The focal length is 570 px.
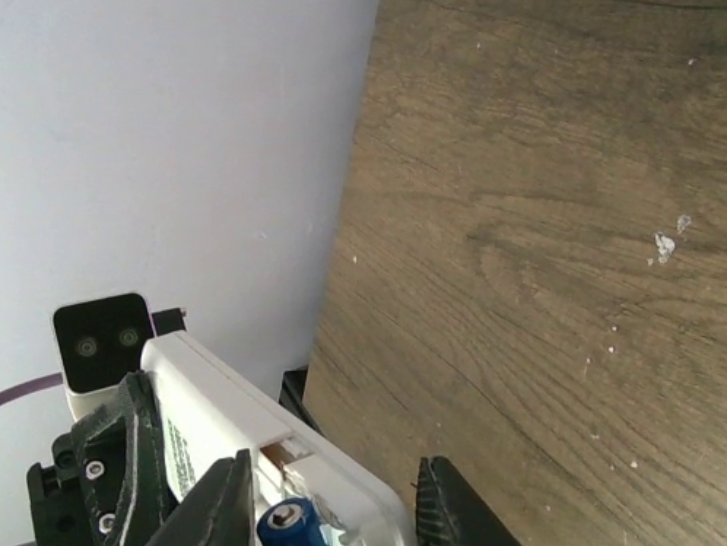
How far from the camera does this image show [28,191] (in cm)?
51.3

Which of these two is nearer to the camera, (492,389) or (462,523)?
(462,523)

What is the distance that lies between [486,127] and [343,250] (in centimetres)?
22.7

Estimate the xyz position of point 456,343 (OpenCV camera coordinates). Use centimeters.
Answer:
(7.0, 5.3, 43.0)

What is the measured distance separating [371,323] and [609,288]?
0.26 meters

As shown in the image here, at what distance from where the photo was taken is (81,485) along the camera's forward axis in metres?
0.22

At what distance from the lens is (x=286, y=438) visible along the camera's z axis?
0.12m

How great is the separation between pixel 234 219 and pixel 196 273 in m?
0.07

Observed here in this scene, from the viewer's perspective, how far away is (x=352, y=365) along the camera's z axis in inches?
22.40

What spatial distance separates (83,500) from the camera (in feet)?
0.71

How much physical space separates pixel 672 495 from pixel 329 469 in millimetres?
253

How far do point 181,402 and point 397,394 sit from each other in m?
0.37

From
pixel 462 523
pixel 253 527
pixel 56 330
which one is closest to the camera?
pixel 462 523

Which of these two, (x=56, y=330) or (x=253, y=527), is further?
(x=56, y=330)

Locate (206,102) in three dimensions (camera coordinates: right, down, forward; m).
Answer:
(-0.152, -0.165, 0.551)

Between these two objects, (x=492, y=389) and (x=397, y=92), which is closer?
(x=492, y=389)

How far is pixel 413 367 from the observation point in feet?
1.57

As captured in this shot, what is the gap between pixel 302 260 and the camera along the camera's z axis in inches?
26.52

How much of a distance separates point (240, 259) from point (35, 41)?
0.918ft

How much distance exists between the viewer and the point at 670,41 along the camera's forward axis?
0.29 metres

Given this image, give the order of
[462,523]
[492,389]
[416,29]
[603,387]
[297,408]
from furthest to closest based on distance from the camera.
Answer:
[297,408]
[416,29]
[492,389]
[603,387]
[462,523]

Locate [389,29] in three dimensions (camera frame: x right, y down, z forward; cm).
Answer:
(2.3, -21.8, 51.3)

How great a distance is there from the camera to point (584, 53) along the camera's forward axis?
0.33 metres
